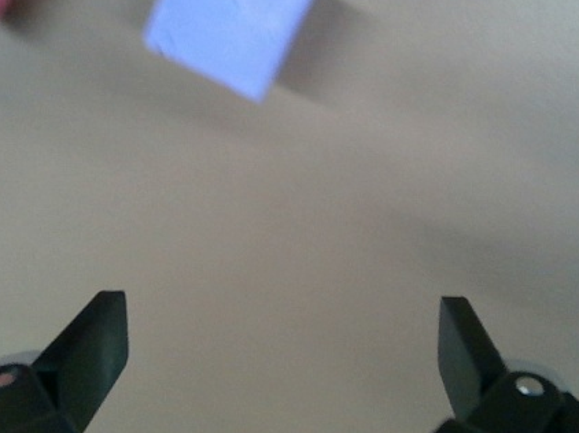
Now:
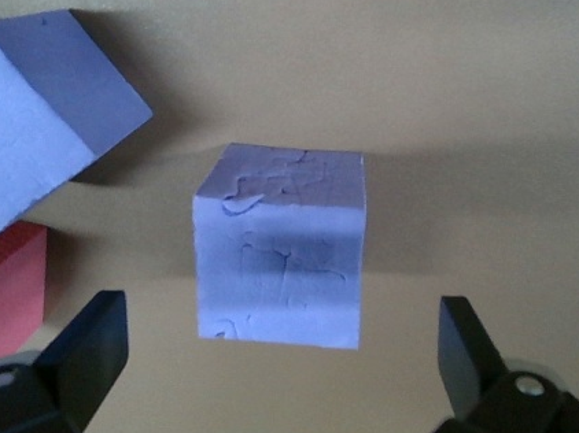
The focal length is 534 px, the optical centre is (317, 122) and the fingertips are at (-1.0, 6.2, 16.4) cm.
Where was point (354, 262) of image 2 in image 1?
[284, 28]
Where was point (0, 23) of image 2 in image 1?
out of view
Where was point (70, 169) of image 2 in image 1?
out of view
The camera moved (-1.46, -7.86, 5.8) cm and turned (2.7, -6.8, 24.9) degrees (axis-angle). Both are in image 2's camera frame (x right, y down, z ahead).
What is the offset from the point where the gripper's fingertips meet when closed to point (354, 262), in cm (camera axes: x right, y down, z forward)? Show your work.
In image 1: (284, 28)
Lens distortion: small
Without the rotation = (284, 28) rotated by (-2.7, 6.8, -24.9) degrees = (315, 62)
Shift in y = 62 - 262 = -200 px
Pixels from centre = 62 - 122 = -60 px
Depth = (focal length × move down - pixels from centre × move ahead) / shift = (534 × (-7.86) - (-60) × 5.8) / (-200) = (-4197.24 - (-348)) / (-200) = -3849.24 / (-200) = 19.2 cm
Right of the camera = (x - centre x) × depth / focal length = (354 - 317) × 19.2 / 534 = 1.3 cm
Down from the camera = (y - centre y) × depth / focal length = (262 - 122) × 19.2 / 534 = 5.0 cm
From the fingertips = (right, down, depth) - fingertips = (1.3, 5.0, 19.2) - (-1.0, 6.2, 16.4) = (2.3, -1.2, 2.8) cm
Is that point where the fingertips would close? no
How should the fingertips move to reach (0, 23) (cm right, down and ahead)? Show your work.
In image 1: out of view, so can't triangulate
Depth ≈ 18.7 cm
Right of the camera = (x - centre x) × depth / focal length = (0 - 317) × 18.7 / 534 = -11.1 cm
Down from the camera = (y - centre y) × depth / focal length = (23 - 122) × 18.7 / 534 = -3.5 cm
From the fingertips = (right, down, depth) - fingertips = (-11.1, -3.5, 18.7) - (-1.0, 6.2, 16.4) = (-10.1, -9.7, 2.3) cm
Is that point where the fingertips would close? no
